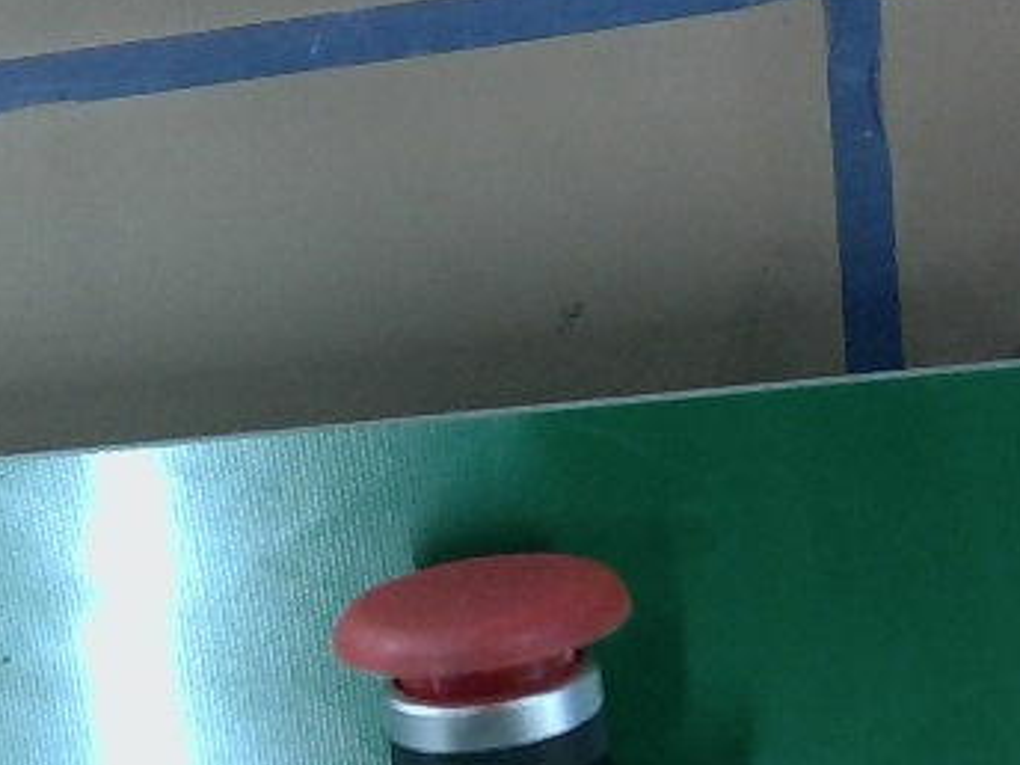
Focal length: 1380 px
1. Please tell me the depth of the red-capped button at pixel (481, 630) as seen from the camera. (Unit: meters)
That's 0.177 m.
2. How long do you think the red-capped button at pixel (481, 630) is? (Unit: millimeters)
About 40 mm.
